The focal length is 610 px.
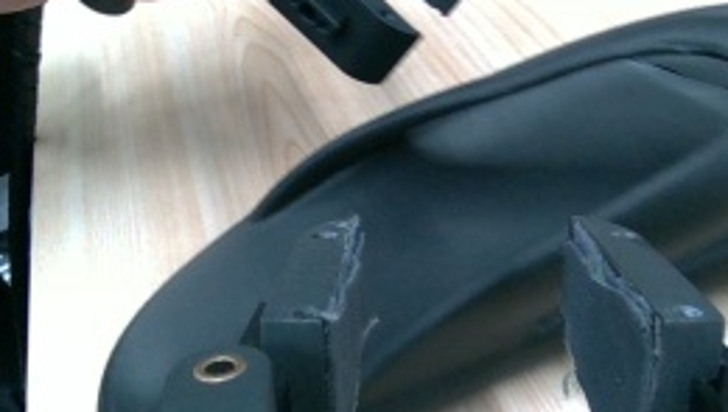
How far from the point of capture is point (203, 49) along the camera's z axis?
1.135 ft

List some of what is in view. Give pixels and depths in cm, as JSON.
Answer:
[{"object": "flip-flop", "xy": [609, 166], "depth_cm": 18.7}]

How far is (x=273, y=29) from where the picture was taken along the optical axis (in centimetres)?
33.7

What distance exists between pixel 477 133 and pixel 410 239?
0.155 ft

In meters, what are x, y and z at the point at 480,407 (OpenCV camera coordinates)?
(0.034, 0.059, 0.175)

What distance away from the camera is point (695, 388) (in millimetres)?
69

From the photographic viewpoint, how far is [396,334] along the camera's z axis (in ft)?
0.552

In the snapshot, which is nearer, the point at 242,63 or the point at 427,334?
the point at 427,334

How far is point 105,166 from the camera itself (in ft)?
1.002

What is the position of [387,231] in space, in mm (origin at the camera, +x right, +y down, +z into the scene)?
(8, 8, 201)

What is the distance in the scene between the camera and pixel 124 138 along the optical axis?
0.315m

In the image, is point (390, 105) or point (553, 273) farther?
point (390, 105)

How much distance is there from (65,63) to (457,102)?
0.268m

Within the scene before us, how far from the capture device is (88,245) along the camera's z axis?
0.273 m

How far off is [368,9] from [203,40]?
8.33 inches

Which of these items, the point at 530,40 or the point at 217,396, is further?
the point at 530,40

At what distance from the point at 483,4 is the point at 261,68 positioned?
11.5 cm

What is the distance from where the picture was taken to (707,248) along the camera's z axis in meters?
0.167
